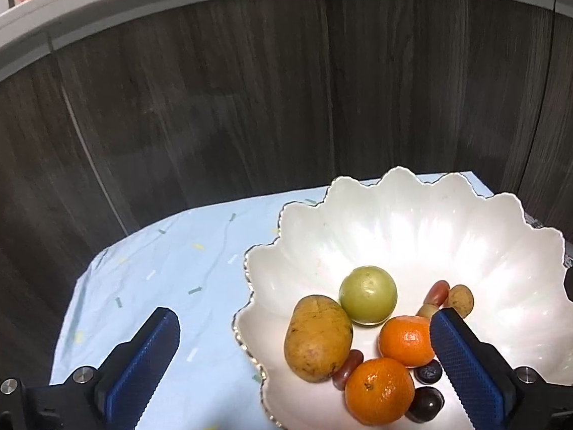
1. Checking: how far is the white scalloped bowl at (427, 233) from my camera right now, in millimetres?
299 mm.
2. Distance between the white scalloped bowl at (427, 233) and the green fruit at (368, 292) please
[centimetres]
11.4 cm.
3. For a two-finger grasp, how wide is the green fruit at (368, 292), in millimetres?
45 mm.
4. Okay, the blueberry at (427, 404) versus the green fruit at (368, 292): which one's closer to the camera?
The blueberry.
